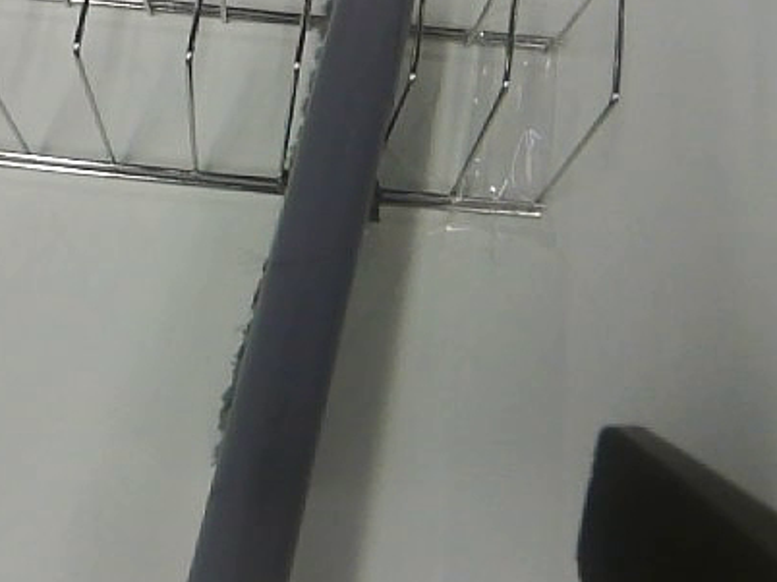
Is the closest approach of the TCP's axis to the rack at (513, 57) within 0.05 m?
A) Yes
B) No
B
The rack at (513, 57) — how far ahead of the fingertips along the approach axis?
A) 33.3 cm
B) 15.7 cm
A
